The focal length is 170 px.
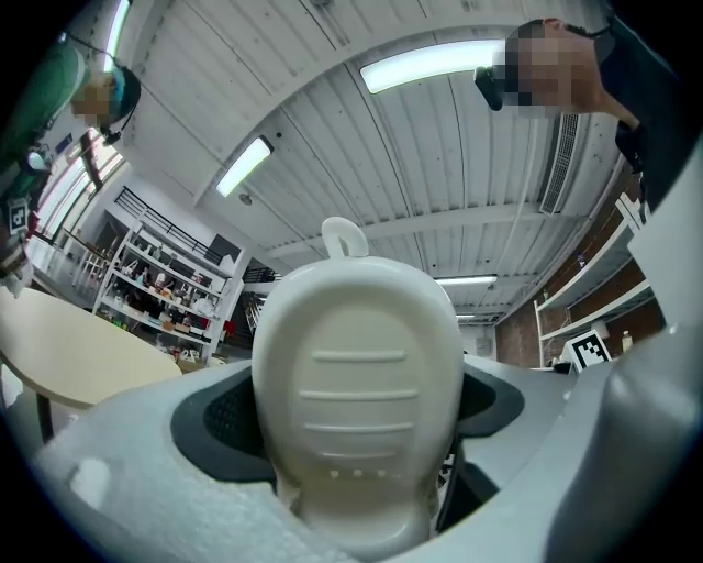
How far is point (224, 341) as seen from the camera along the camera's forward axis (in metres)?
3.962

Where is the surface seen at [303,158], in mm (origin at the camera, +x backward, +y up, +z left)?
(-1573, 1302, 551)

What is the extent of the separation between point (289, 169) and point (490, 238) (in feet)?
9.548

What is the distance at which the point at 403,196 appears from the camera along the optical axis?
1.827 metres

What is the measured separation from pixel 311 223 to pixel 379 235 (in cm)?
113.2

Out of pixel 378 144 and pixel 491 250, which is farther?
pixel 491 250

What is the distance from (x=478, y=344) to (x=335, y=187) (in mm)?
6127

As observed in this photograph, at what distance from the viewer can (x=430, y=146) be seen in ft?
4.068

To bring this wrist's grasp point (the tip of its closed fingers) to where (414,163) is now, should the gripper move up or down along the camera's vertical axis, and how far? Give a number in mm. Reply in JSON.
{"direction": "up", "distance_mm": 1200}

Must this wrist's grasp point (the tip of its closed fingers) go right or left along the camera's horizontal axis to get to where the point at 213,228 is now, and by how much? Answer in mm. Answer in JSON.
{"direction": "left", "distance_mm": 2744}

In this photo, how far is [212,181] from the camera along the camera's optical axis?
183.7cm

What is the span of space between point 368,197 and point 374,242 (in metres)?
0.911

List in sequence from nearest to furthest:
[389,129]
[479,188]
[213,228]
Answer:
1. [389,129]
2. [479,188]
3. [213,228]

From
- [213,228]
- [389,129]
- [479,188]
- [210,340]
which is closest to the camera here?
[389,129]

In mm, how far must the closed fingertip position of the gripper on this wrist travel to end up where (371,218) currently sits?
2333

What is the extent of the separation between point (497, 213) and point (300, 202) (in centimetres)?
256.6

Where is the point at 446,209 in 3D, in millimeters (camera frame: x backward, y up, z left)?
(-1840, 836, -1176)

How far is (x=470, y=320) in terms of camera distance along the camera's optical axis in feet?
15.658

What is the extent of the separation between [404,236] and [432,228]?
590 mm

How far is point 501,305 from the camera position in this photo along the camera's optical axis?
12.672 feet

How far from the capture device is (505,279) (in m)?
2.661

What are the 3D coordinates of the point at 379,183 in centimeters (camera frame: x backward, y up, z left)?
(-173.3, 106.2, -30.1)

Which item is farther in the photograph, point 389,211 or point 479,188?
point 389,211

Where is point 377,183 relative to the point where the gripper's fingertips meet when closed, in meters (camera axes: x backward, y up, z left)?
(-1.628, 1.117, -0.268)

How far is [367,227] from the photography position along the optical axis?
236.1 centimetres

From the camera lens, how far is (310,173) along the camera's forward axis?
1.736 metres

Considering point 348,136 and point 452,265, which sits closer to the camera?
point 348,136
